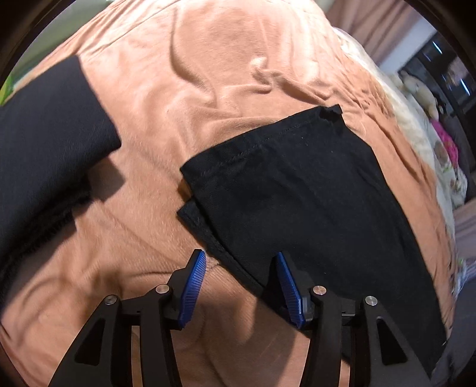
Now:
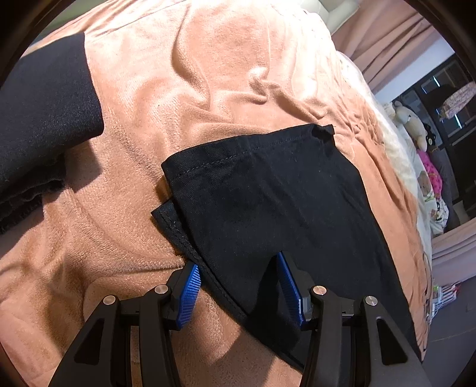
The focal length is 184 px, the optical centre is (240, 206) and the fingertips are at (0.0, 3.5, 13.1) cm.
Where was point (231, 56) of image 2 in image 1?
[228, 51]
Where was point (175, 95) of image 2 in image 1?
[182, 99]
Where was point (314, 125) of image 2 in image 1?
[321, 107]
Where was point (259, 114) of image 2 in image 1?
[266, 104]
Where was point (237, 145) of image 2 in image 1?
[246, 141]
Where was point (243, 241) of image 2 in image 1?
[262, 229]
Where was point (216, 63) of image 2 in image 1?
[215, 60]
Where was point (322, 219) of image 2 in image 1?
[338, 199]
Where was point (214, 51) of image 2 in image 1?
[211, 50]
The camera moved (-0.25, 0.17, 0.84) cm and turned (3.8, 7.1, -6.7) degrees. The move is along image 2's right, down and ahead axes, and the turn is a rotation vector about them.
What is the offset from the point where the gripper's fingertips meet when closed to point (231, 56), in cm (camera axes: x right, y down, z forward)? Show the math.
Same point in image 1: (228, 51)
Lens distortion: too large to triangulate
Estimated depth ~ 17.5 cm
Right of the camera ~ -1.2 cm
Down from the camera ~ -19.1 cm
From the fingertips = (right, down, depth) - fingertips = (-1.2, -19.1, 17.5) - (0.0, 3.5, 13.1) = (-1.2, -22.6, 4.4) cm
Between the fingers? no
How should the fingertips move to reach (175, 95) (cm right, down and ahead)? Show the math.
Same point in image 1: (182, 99)
Lens distortion: too large to triangulate
Estimated depth ~ 13.8 cm
Right of the camera ~ -6.0 cm
Down from the camera ~ -10.2 cm
From the fingertips = (right, down, depth) - fingertips = (-6.0, -10.2, 13.8) - (0.0, 3.5, 13.1) = (-6.0, -13.7, 0.7) cm
Between the fingers? no
